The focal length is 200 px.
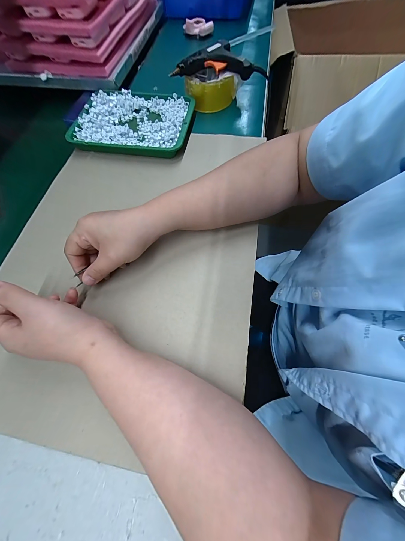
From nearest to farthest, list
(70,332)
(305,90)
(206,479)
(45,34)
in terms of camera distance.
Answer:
(206,479) < (70,332) < (45,34) < (305,90)

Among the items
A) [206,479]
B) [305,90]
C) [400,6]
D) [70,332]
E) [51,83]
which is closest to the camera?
[206,479]

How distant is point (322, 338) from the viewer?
0.20 metres

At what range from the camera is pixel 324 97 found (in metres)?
0.55

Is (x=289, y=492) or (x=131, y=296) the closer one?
(x=289, y=492)

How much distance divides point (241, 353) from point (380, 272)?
0.503ft

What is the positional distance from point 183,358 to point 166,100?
1.569 feet

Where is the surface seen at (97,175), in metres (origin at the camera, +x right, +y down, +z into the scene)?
(-0.187, -0.168, 0.364)

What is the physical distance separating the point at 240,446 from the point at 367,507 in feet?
0.29

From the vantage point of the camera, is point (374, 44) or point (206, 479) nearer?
point (206, 479)

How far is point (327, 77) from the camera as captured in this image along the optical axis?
52.1cm

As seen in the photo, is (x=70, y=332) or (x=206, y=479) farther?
(x=70, y=332)

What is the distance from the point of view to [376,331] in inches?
6.34

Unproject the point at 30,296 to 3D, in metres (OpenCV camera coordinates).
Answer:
(-0.158, 0.024, 0.188)

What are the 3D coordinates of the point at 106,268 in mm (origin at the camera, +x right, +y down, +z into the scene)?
(-111, -2, 236)

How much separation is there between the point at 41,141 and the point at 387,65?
36.32 inches

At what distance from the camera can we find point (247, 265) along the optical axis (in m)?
0.28

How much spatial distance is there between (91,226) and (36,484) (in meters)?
0.25

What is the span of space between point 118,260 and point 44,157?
63.8cm

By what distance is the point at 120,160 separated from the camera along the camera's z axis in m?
0.38

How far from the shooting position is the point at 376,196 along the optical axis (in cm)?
17.6

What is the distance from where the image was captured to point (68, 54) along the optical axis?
0.40 metres

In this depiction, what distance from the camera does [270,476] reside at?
0.14m
